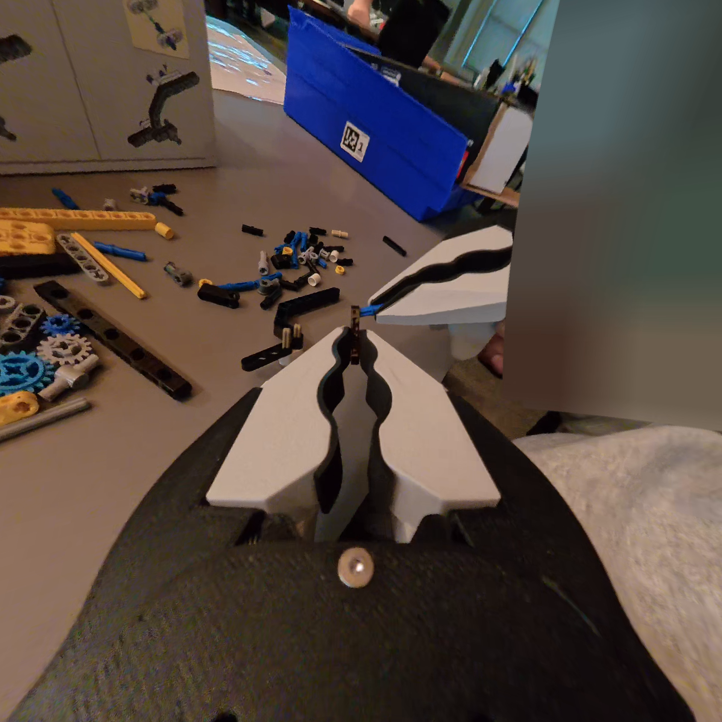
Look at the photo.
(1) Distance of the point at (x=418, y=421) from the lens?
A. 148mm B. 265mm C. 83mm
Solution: C
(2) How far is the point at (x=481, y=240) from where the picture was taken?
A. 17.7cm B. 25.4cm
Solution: A
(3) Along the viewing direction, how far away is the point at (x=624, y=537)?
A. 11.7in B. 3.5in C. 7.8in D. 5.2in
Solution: D
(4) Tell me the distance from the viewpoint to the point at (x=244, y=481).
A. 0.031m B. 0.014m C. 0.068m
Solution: C
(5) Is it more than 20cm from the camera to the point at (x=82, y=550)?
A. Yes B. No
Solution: B
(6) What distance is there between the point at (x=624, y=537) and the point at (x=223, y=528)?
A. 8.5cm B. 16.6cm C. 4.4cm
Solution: B
